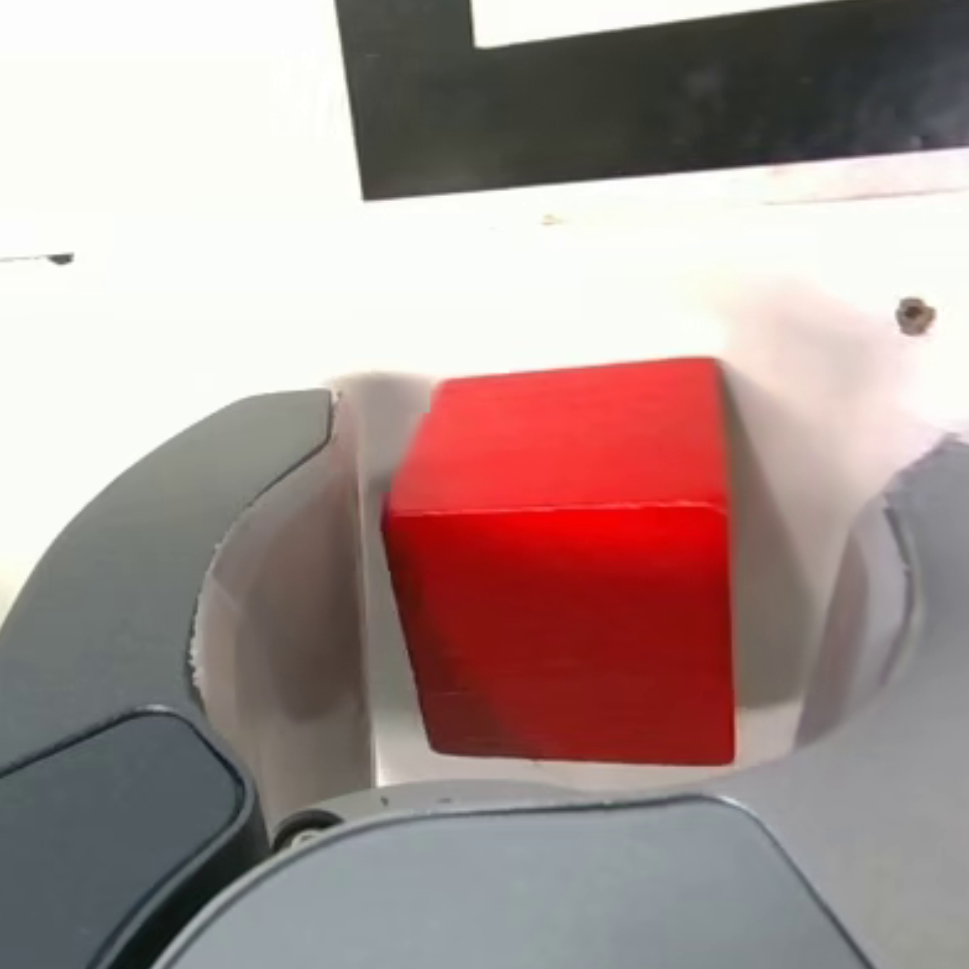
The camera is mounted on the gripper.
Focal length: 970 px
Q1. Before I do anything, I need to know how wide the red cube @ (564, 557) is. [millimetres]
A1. 39 millimetres

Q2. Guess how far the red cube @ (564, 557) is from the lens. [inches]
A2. 4.4 inches

